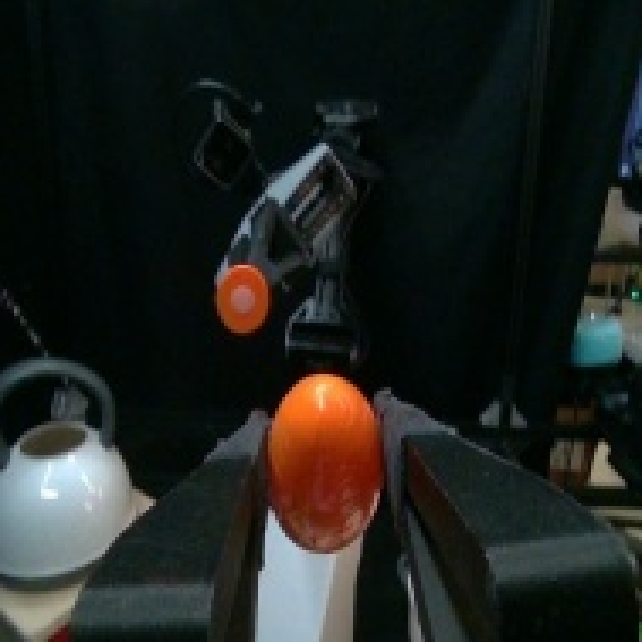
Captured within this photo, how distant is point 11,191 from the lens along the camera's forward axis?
0.72 metres

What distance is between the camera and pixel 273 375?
0.88 meters

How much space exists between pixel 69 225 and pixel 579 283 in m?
0.80

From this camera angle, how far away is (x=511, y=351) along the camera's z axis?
2.866 feet

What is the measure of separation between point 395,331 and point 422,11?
1.173ft

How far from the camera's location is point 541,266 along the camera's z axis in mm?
868

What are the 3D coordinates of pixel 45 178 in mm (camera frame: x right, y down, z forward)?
(-405, -157, 779)

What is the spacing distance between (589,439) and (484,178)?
517 millimetres

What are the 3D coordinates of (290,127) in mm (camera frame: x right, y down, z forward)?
(-45, -213, 791)

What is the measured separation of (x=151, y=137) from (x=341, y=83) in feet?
0.94

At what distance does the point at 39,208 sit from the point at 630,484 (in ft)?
3.39

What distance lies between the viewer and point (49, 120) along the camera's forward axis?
0.77 m

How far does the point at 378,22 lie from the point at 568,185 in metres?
0.35

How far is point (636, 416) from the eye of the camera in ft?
3.16

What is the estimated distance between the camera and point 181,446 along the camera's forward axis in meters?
0.84

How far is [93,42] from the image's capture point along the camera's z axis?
759 mm

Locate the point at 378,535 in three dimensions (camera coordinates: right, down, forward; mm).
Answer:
(77, 214, 702)

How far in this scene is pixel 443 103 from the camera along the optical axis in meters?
0.79
